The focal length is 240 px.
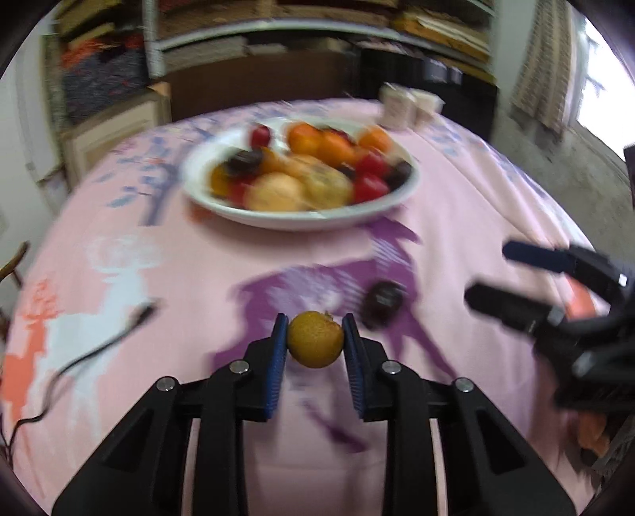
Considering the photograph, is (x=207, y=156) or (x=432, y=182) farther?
(x=432, y=182)

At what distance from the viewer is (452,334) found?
147mm

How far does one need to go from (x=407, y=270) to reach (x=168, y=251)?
20.3cm

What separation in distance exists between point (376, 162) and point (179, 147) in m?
0.336

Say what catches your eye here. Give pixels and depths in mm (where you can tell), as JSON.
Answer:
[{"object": "white oval plate", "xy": [401, 195], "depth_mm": 187}, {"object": "small yellow-orange fruit", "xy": [316, 338], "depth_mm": 106}, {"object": "dark purple plum", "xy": [383, 297], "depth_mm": 140}, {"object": "black USB cable", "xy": [143, 315]}]

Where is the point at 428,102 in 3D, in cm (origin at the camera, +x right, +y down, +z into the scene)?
(22.5, -31.5, 36.8)

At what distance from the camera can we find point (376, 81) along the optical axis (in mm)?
2230

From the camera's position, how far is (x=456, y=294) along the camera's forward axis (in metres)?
0.168

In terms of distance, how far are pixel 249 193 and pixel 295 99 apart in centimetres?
103.5

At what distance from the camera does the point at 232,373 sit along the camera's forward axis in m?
0.074

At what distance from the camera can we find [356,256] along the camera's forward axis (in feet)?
0.621

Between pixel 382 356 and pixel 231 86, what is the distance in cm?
115.7

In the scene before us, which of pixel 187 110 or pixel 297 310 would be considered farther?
pixel 187 110

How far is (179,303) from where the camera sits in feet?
0.511

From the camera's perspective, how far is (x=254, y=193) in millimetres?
174

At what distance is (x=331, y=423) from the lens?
0.366 feet

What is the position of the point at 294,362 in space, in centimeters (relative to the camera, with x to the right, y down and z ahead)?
(-1.2, 5.9, 13.5)

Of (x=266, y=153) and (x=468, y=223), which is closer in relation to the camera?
(x=266, y=153)
